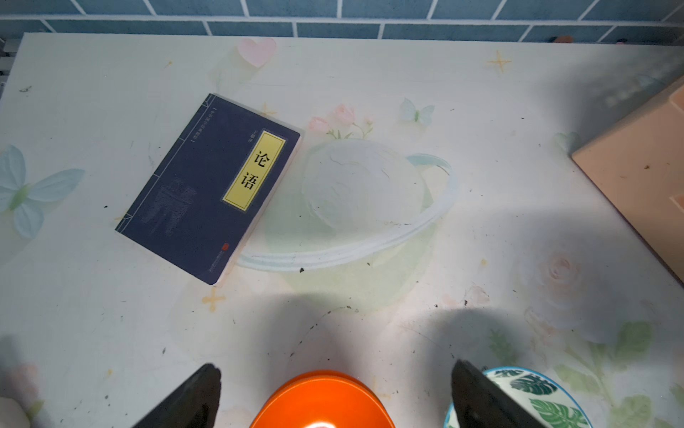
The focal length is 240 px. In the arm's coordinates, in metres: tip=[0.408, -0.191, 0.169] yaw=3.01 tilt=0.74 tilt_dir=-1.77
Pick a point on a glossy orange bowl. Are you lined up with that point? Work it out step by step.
Glossy orange bowl: pixel (324, 398)
Spot straight below the gripper: (326, 322)
Error right in the picture ≈ -0.002 m
Error up in the picture ≈ -0.053 m
Picture right, in the arm's axes = (cos(yaw), sin(yaw)) = (cos(3.01), sin(3.01)) = (-0.991, 0.131)
Picture up, in the arm's axes = (-sin(yaw), cos(yaw)) = (-0.131, -0.991)
Move = error right × picture right + error up × picture up = -0.002 × (-0.991, 0.131) + (-0.053) × (-0.131, -0.991) = (0.009, 0.052) m
New position = tip + move = (0.408, -0.191) + (0.009, 0.052) = (0.417, -0.139) m
Distance to move = √(0.009² + 0.052²) = 0.053 m
Lined up (within 0.02 m)? 0.053 ≥ 0.02, so no
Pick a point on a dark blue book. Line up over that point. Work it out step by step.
Dark blue book: pixel (191, 217)
Spot straight below the gripper: (326, 322)
Error right in the picture ≈ -0.145 m
Error up in the picture ≈ 0.100 m
Picture right, in the arm's axes = (cos(yaw), sin(yaw)) = (cos(3.01), sin(3.01)) = (-0.991, 0.131)
Picture up, in the arm's axes = (-sin(yaw), cos(yaw)) = (-0.131, -0.991)
Move = error right × picture right + error up × picture up = -0.145 × (-0.991, 0.131) + 0.100 × (-0.131, -0.991) = (0.131, -0.118) m
New position = tip + move = (0.408, -0.191) + (0.131, -0.118) = (0.539, -0.309) m
Distance to move = √(0.131² + (-0.118)²) = 0.176 m
Lined up before the move (within 0.02 m)? 0.176 ≥ 0.02, so no
